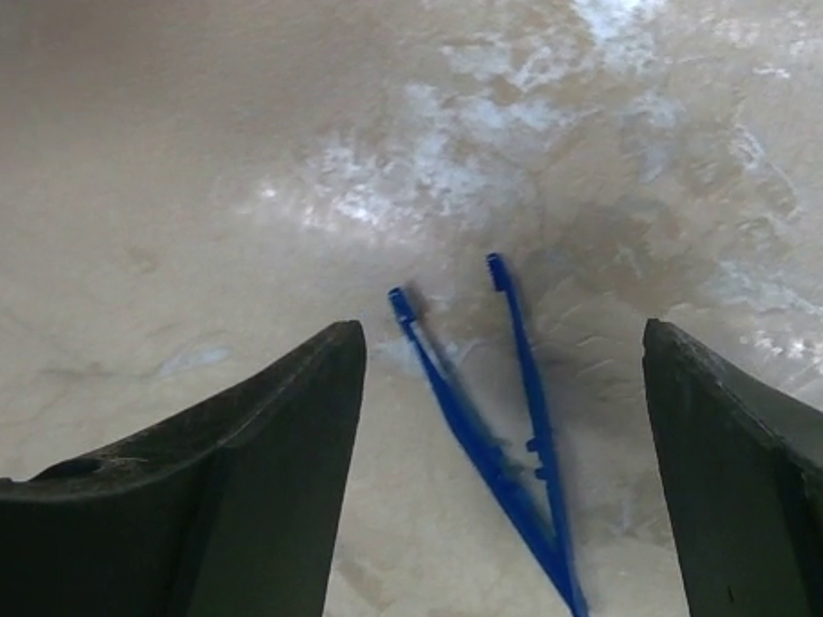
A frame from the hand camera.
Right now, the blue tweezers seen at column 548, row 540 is 79 mm from the gripper tips.
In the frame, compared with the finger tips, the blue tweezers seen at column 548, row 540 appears lower.
